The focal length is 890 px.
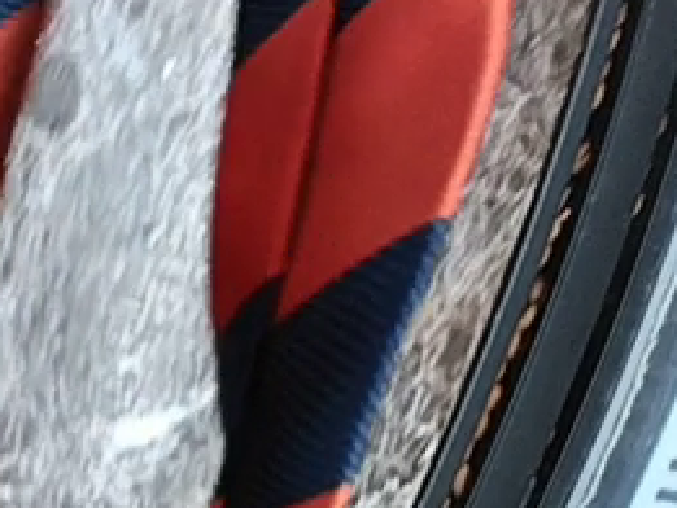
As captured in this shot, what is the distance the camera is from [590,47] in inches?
9.28

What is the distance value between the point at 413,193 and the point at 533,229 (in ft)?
0.526

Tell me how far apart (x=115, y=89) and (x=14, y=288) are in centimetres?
4.7

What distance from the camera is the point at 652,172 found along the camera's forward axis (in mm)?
258

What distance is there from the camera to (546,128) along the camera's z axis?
0.233m

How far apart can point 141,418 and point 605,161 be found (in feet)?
0.476

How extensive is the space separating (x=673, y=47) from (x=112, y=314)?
0.588ft

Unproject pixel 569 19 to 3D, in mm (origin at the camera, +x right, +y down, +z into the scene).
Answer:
(63, -62, 230)

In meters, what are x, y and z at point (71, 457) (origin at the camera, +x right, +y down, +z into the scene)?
(-0.059, 0.046, 0.190)

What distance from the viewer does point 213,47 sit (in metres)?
0.186

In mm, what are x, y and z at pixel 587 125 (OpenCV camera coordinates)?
(71, -36, 245)

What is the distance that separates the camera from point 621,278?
259 mm

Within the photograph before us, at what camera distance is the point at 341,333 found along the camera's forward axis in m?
0.084

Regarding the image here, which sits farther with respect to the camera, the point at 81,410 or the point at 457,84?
the point at 81,410

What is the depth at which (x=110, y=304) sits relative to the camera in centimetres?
18.7

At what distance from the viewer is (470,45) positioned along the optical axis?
0.084 meters

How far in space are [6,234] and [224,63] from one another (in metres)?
0.059

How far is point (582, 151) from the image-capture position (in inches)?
9.68

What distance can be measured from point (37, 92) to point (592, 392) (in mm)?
182

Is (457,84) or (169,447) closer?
(457,84)
